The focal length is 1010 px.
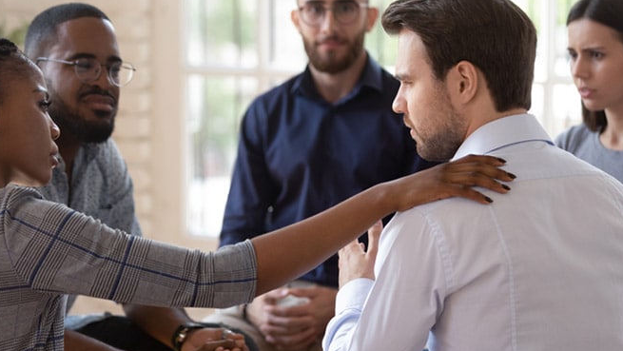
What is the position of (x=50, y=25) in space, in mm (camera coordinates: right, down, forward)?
(-583, -336, 2260)

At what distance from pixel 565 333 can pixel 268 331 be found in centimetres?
124

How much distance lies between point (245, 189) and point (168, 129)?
1.21m

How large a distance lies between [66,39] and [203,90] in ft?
5.86

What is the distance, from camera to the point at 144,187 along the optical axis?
13.0ft

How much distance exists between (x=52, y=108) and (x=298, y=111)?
2.86 feet

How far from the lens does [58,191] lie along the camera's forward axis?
2163 mm

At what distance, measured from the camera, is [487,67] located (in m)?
1.51

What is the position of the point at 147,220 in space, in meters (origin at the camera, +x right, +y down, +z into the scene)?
(-0.65, 0.18, 3.99)

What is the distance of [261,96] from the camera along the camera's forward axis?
296 centimetres

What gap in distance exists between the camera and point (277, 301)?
8.40ft

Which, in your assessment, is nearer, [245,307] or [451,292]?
[451,292]

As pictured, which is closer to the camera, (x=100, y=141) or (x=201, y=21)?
(x=100, y=141)

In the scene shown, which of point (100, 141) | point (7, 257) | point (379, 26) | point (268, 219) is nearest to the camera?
point (7, 257)

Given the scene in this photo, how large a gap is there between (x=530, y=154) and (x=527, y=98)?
0.37 ft

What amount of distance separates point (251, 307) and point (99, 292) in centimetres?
117

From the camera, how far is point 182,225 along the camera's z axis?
4.02 meters

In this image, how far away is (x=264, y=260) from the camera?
1.57 m

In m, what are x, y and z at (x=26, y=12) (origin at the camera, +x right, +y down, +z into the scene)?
(-1.09, -0.62, 3.87)

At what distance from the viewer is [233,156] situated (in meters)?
4.07

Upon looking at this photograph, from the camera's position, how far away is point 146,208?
3.98 metres

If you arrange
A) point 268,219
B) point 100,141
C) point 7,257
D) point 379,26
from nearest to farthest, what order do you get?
1. point 7,257
2. point 100,141
3. point 268,219
4. point 379,26
